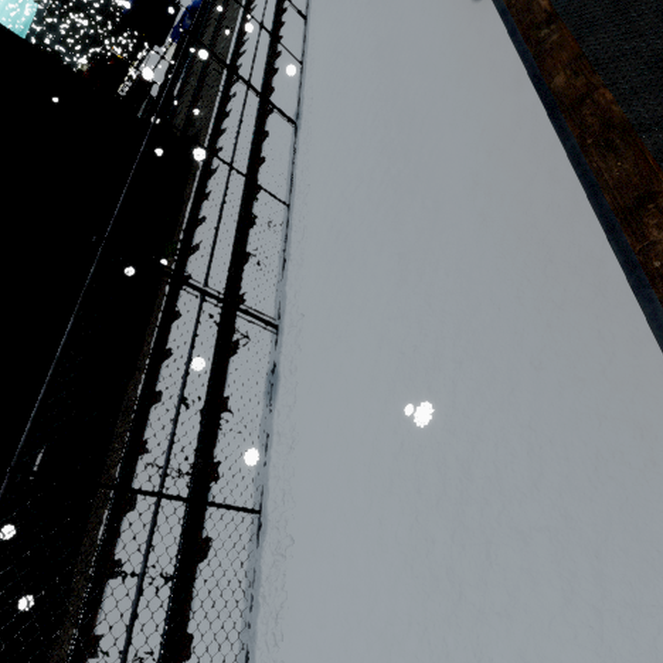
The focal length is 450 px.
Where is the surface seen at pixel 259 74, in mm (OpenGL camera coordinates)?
(-1690, 6148, -10575)

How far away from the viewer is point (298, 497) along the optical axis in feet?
13.6

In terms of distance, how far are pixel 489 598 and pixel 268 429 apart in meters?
2.62

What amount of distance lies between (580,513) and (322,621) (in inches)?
79.5

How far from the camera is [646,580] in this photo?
2375 mm

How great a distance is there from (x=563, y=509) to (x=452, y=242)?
2.46 m

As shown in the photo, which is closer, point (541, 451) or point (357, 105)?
point (541, 451)

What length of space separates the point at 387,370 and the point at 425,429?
688 mm

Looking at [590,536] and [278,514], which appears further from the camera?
[278,514]

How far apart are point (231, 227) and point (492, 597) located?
6.64 meters

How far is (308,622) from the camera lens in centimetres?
354

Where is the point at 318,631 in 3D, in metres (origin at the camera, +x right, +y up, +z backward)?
(-0.09, -2.18, -3.46)

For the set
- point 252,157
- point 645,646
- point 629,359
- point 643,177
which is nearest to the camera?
point 643,177

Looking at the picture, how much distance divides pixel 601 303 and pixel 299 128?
238 inches

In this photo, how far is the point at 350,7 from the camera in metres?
8.63

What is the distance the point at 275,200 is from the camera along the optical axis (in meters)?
6.92

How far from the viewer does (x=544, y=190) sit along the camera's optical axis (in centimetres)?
379

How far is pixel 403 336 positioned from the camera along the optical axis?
13.3 ft

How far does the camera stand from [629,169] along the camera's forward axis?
158 cm

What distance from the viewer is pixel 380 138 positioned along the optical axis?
5872 mm

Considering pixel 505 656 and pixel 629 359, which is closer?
pixel 505 656

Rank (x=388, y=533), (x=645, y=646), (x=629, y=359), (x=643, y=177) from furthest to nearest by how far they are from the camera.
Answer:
(x=388, y=533) > (x=629, y=359) > (x=645, y=646) > (x=643, y=177)

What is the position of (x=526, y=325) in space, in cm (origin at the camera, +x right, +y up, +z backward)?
(150, 6, -340)
